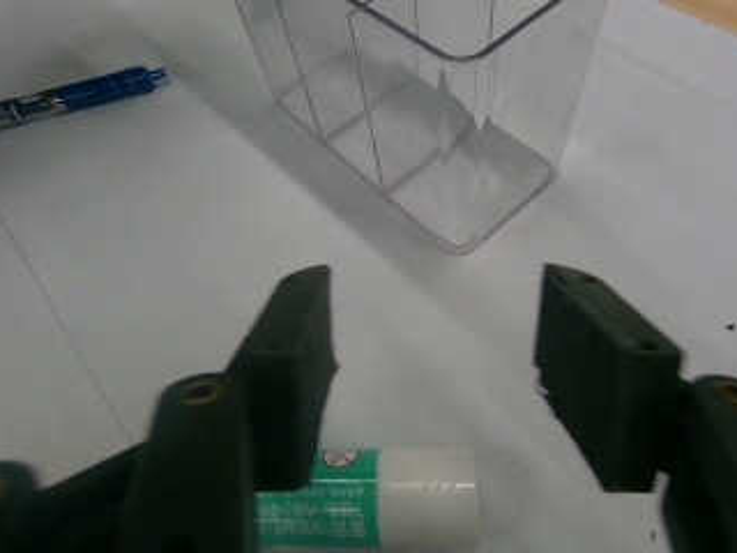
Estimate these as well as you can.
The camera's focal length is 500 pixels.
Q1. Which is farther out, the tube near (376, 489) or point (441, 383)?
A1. point (441, 383)

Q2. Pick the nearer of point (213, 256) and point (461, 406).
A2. point (461, 406)

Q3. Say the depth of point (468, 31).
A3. 246 millimetres

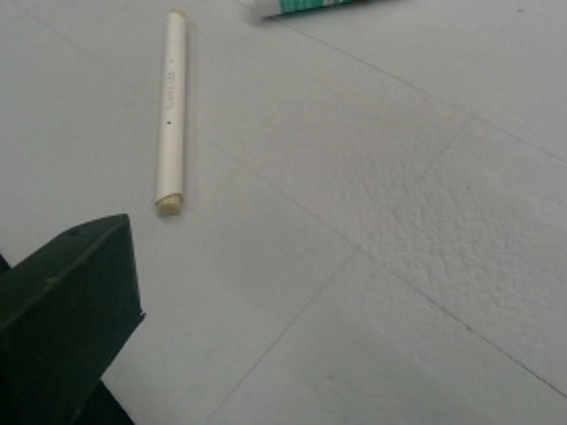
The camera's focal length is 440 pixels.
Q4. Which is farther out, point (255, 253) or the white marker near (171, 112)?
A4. the white marker near (171, 112)

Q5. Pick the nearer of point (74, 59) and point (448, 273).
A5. point (448, 273)

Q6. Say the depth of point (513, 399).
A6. 150 millimetres

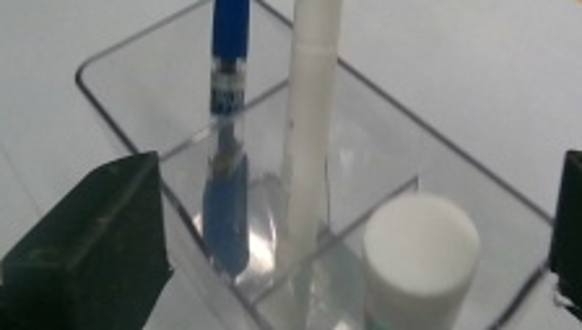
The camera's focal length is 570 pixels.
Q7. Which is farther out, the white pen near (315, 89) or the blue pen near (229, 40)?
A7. the blue pen

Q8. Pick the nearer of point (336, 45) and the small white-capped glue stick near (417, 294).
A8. the small white-capped glue stick near (417, 294)

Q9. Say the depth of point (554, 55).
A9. 292 millimetres

